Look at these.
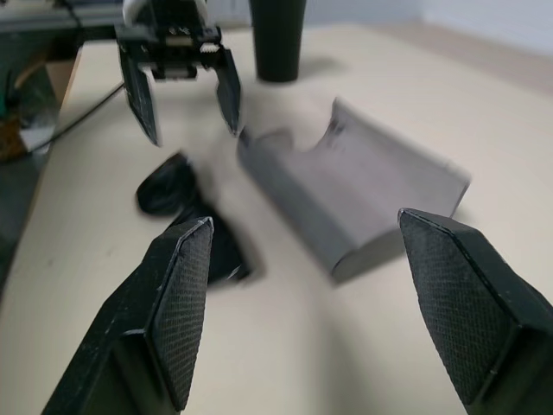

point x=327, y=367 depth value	162 millimetres
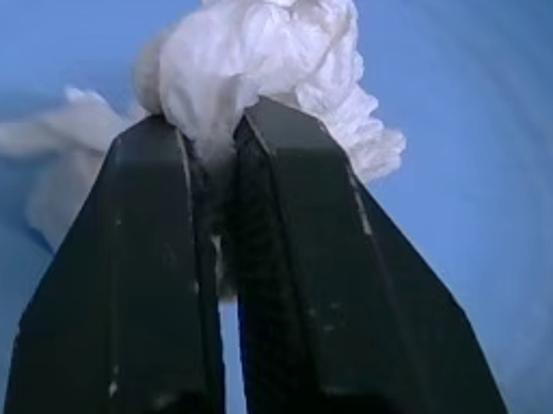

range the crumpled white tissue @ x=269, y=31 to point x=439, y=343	46 millimetres
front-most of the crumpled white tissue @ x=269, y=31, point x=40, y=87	The crumpled white tissue @ x=269, y=31
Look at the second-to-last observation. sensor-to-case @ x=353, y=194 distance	271 millimetres
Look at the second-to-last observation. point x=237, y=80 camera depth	272 millimetres
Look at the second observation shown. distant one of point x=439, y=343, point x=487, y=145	Point x=487, y=145
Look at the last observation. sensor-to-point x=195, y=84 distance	94 millimetres
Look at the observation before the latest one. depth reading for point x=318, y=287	202 millimetres
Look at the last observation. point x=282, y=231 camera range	73 millimetres
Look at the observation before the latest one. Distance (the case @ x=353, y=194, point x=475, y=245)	203 millimetres
